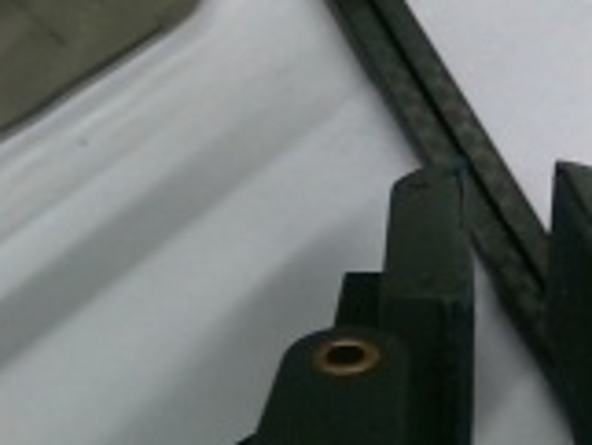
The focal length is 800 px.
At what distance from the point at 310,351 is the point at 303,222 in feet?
0.20

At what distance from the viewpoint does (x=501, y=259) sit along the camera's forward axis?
11.1cm

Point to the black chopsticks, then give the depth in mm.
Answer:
(424, 71), 141 mm

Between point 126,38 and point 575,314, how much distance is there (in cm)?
9.4

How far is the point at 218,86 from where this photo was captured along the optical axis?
0.473 ft

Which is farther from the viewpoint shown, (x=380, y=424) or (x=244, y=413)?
(x=244, y=413)

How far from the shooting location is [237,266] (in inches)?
5.15

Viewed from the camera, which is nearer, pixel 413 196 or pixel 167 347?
pixel 413 196

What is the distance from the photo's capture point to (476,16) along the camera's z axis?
0.15 m

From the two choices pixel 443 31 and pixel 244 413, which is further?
pixel 443 31

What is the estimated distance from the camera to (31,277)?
13.3 cm

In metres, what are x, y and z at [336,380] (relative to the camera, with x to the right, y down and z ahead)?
(0.004, 0.013, 0.068)

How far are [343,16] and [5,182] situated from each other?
0.210ft

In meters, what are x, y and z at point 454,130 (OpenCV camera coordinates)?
(0.028, -0.016, 0.136)

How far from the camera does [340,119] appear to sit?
14.0 centimetres

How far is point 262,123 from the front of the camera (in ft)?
0.46

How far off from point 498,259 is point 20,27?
7.9 cm

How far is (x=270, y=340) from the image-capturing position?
12.6 centimetres
